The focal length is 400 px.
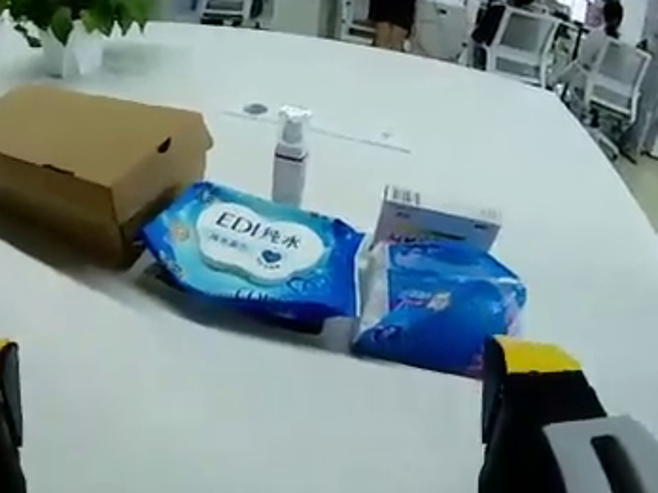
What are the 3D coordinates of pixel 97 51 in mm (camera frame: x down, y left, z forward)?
(-418, 500, 685)

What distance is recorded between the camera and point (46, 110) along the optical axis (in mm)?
344

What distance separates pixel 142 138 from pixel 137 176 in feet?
0.168

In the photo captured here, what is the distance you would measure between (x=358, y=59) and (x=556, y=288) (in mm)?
751

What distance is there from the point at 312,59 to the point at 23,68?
73.1 centimetres

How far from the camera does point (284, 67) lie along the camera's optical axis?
0.793 meters

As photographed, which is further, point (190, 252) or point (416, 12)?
point (416, 12)

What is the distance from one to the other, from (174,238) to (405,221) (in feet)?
0.671

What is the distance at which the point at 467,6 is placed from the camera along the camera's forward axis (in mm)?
2617

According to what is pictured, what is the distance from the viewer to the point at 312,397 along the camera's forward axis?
0.271 m

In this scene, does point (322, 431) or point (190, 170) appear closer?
point (322, 431)

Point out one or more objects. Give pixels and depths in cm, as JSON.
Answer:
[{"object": "spray bottle", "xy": [292, 157], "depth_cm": 34.9}, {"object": "box", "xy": [74, 157], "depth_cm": 28.4}, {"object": "small white carton", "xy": [433, 221], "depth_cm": 35.7}]

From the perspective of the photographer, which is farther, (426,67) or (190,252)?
(426,67)

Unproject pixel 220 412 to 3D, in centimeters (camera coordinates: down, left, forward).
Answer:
(11.6, 6.8, 24.9)

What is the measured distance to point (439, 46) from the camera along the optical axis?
2726 millimetres

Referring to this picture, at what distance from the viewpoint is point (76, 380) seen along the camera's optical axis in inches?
9.31

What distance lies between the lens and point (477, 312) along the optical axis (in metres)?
0.282

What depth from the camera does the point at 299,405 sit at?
10.41 inches
